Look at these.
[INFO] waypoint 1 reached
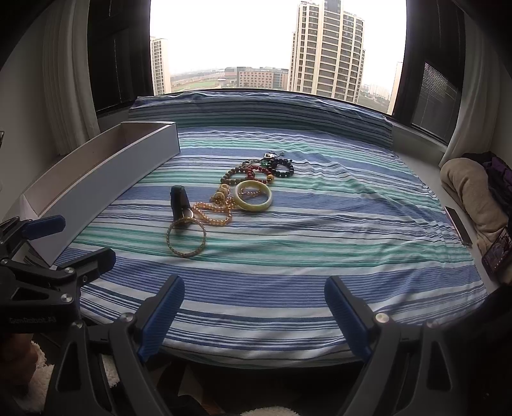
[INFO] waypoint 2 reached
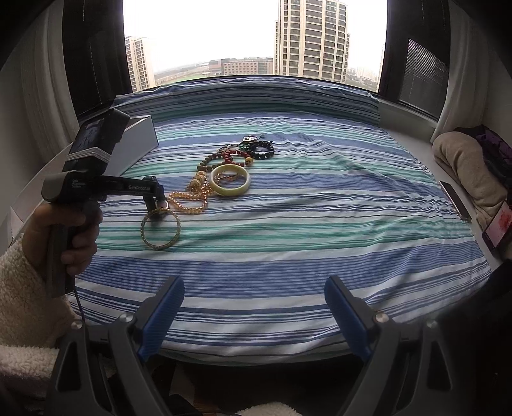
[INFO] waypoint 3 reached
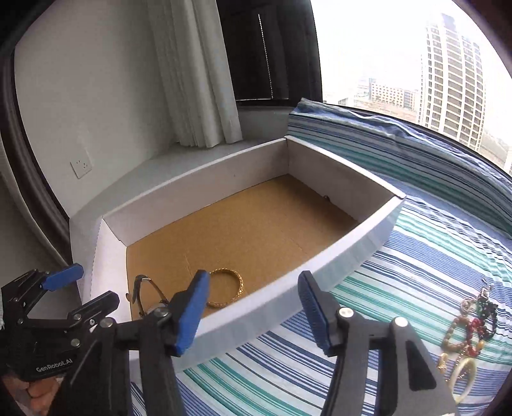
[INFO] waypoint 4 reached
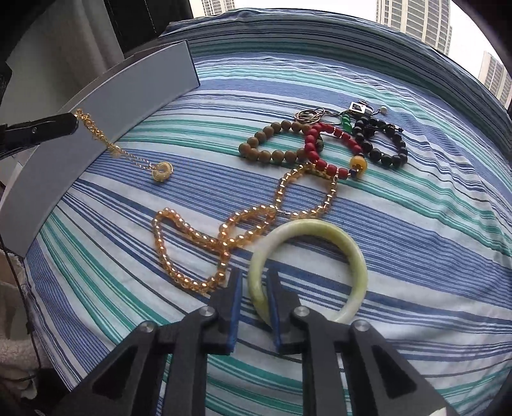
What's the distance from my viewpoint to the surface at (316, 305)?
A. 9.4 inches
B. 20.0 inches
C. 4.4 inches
C
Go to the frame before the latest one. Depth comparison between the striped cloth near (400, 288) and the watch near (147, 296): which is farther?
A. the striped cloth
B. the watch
B
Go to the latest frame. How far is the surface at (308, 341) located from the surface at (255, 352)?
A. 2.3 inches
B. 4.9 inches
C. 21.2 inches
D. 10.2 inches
A
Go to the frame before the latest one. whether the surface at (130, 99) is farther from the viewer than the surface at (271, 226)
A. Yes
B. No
A
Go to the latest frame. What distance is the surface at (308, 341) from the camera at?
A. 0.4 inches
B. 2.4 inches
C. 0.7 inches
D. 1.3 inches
B
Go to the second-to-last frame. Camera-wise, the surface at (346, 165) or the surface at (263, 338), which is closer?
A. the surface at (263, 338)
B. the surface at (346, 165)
A
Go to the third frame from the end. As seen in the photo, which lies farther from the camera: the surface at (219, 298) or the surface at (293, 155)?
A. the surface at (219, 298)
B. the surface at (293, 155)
B
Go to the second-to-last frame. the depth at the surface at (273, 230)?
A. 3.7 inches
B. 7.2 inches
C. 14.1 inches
C
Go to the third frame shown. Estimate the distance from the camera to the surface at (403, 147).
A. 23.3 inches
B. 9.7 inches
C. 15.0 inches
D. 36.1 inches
C
